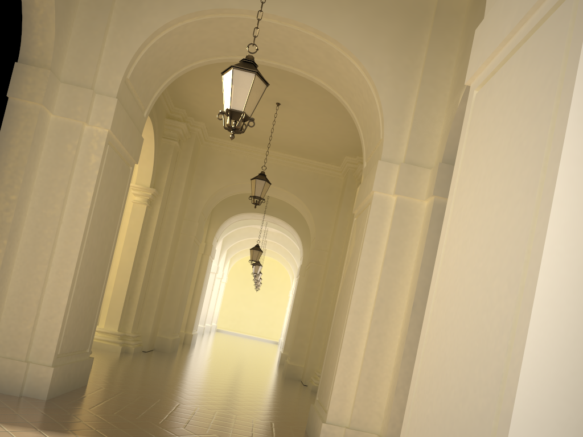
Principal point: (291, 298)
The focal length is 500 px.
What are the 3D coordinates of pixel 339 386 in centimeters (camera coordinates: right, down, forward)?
(63, 117, 658)

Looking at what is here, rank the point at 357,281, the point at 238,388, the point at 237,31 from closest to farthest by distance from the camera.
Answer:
the point at 357,281, the point at 237,31, the point at 238,388

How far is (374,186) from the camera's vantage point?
6679 mm

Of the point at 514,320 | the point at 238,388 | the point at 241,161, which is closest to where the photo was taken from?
the point at 514,320

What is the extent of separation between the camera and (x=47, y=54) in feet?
20.0

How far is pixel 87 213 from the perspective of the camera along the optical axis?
6.47 meters

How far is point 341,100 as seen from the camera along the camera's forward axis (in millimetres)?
8099

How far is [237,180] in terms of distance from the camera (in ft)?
49.7

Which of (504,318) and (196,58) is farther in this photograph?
(196,58)

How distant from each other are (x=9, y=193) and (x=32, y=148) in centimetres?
62

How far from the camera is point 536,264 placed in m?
2.18

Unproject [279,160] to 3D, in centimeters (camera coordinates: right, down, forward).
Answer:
(-35, -417, 1515)

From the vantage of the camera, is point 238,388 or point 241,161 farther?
point 241,161

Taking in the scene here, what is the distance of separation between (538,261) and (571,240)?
17 centimetres

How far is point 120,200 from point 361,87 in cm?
396

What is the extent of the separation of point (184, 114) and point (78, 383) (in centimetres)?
872

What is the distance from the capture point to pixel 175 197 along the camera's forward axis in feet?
46.0

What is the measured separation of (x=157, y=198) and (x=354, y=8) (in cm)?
790

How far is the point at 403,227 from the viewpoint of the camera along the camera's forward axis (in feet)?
21.7

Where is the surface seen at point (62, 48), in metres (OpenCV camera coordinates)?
(-2.90, -3.16, 6.30)

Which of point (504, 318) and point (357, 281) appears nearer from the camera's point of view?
point (504, 318)

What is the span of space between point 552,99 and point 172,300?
13.5 m

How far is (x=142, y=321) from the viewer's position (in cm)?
1383
